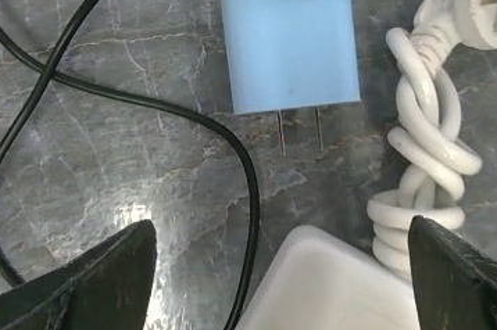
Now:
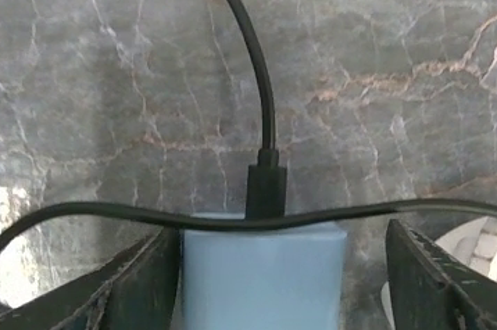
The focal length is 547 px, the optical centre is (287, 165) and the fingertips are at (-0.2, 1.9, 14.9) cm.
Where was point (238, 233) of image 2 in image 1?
out of view
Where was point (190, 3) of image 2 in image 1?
out of view
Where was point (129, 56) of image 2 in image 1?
out of view
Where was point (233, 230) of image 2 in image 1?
out of view
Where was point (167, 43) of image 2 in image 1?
out of view
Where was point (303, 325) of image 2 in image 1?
[323, 55]
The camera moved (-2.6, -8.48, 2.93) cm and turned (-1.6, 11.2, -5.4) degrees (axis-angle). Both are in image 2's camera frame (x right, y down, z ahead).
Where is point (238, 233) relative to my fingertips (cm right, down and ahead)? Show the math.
Same point in image 1: out of view, so can't triangulate
Depth ≈ 13.5 cm
Right of the camera = (x - centre x) * depth / focal length = (238 - 287) * 13.5 / 547 = -1.2 cm
Down from the camera = (y - centre y) * depth / focal length = (233 - 165) * 13.5 / 547 = 1.7 cm
Offset = (right, down, depth) - fingertips = (-1.2, 1.7, 13.5) - (-0.2, 1.9, 14.9) = (-1.0, -0.2, -1.4) cm
Between the fingers? maybe
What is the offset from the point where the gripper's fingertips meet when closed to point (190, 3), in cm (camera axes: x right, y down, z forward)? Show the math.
Same point in image 1: out of view, so can't triangulate
Depth ≈ 14.9 cm
Right of the camera = (x - centre x) * depth / focal length = (190 - 287) * 14.9 / 547 = -2.6 cm
Down from the camera = (y - centre y) * depth / focal length = (3 - 165) * 14.9 / 547 = -4.4 cm
Offset = (right, down, depth) - fingertips = (-2.6, -4.4, 14.9) - (-0.2, 1.9, 14.9) = (-2.4, -6.3, 0.0) cm
Between the fingers? no
